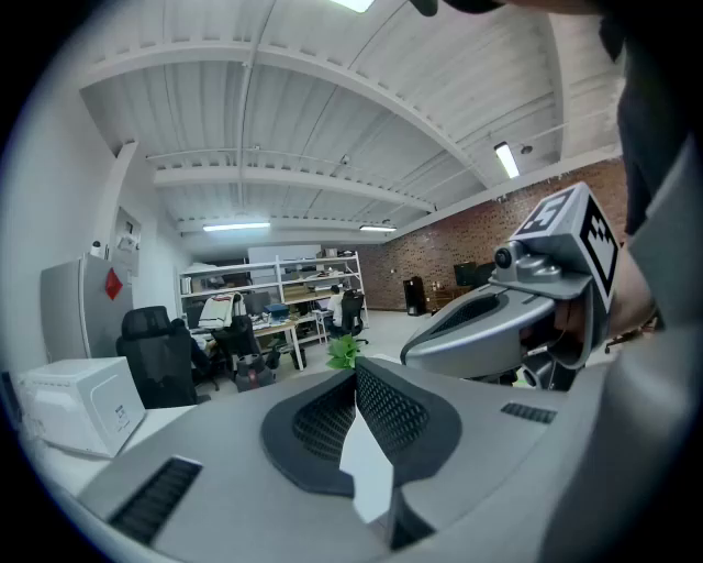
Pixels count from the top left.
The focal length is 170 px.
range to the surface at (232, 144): 1.3 m
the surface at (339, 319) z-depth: 2.8 m
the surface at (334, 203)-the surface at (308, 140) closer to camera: the surface at (308, 140)
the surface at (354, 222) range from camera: 4.4 m
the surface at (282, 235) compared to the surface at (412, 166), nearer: the surface at (412, 166)
